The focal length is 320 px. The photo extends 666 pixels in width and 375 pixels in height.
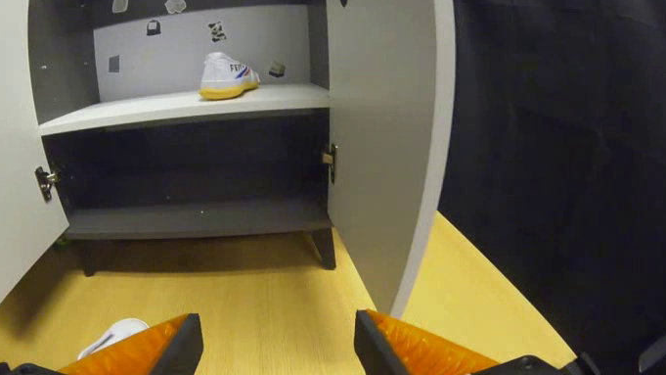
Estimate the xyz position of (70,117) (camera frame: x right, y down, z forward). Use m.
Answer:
(-0.434, -0.136, 0.377)

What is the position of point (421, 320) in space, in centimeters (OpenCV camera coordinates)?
(15.4, 24.1, 45.4)

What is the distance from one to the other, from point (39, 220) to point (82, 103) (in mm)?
316

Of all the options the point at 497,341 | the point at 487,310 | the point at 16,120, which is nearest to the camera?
the point at 16,120

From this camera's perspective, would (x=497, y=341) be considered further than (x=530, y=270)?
No

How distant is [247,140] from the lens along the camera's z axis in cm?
69.6

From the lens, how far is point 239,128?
2.232 ft

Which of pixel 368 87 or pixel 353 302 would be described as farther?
pixel 353 302

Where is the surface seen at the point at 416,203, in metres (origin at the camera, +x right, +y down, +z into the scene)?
(0.062, 0.013, 0.228)

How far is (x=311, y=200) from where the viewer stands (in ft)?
1.763

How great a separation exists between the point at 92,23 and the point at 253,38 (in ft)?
1.300

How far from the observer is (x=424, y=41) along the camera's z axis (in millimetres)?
177

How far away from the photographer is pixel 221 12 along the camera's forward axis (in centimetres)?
54.9

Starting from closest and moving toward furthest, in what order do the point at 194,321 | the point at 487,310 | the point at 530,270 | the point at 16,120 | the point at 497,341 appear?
the point at 194,321
the point at 16,120
the point at 497,341
the point at 487,310
the point at 530,270

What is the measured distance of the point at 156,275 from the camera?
0.495 metres

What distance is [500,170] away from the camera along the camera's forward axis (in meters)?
0.955

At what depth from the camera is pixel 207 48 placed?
58.1cm

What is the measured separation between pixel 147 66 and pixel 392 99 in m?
0.602

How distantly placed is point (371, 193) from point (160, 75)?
22.54 inches

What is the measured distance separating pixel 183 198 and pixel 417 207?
447 millimetres

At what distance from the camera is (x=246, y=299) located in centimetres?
47.2

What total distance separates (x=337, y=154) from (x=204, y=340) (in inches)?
14.10

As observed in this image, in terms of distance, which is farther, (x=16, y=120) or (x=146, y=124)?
(x=146, y=124)
